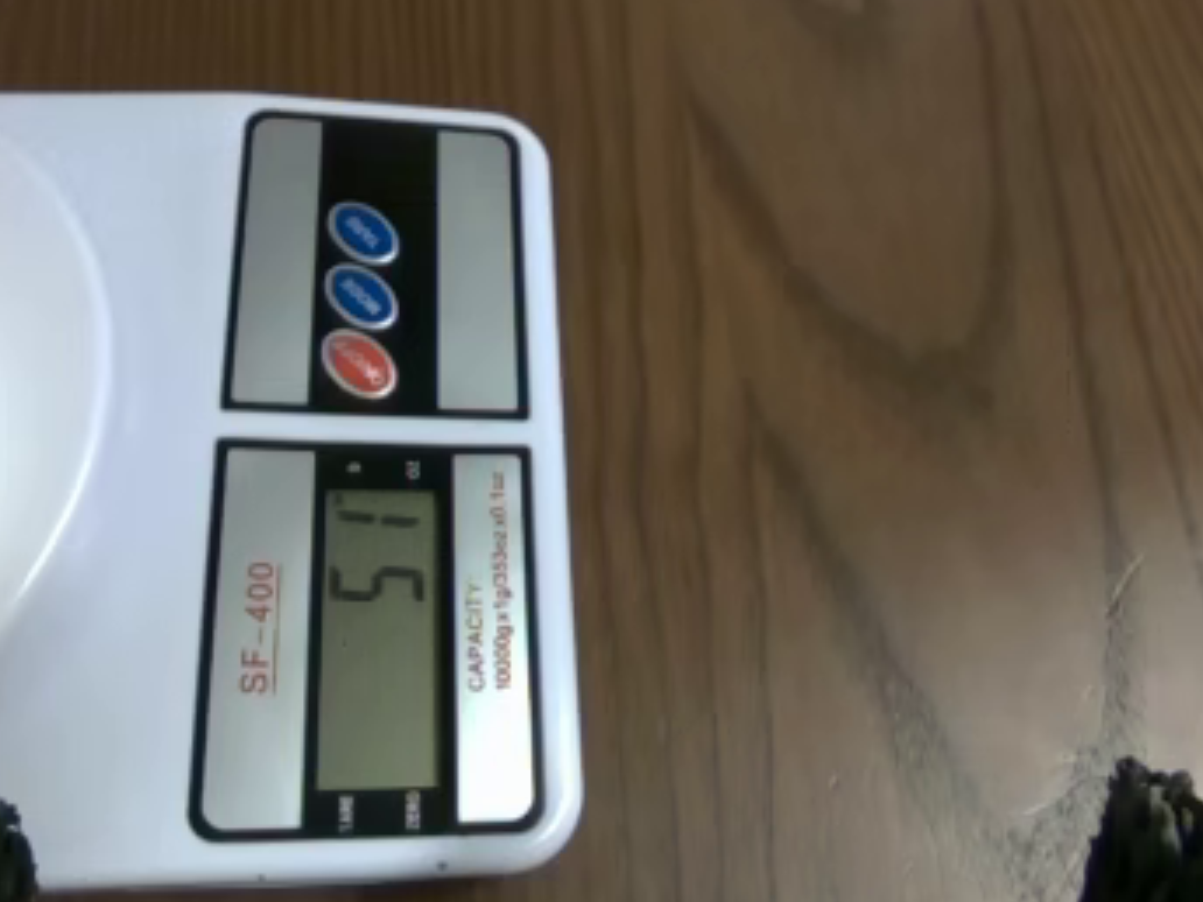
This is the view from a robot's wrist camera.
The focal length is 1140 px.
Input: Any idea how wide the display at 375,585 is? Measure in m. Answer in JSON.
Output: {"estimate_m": 0.019}
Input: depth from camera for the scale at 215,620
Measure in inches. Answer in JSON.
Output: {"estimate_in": 7.4}
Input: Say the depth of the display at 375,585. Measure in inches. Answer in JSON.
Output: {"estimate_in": 7.7}
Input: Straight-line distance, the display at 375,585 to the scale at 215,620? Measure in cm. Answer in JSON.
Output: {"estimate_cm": 2.7}
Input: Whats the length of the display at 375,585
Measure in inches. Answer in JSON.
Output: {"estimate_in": 2.0}
